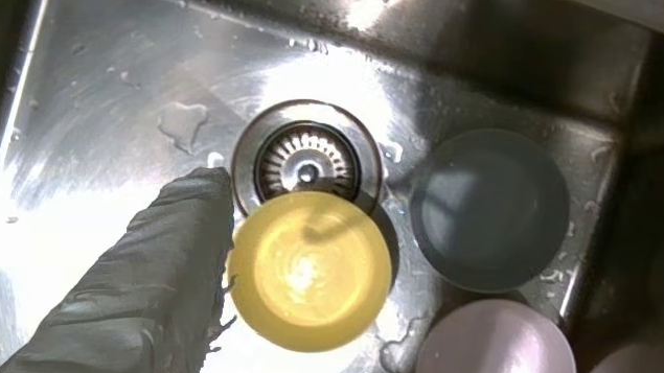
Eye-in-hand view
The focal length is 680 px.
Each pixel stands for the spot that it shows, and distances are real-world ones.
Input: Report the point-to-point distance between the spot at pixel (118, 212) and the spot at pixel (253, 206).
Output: 10.7 centimeters
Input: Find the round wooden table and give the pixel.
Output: round wooden table not visible
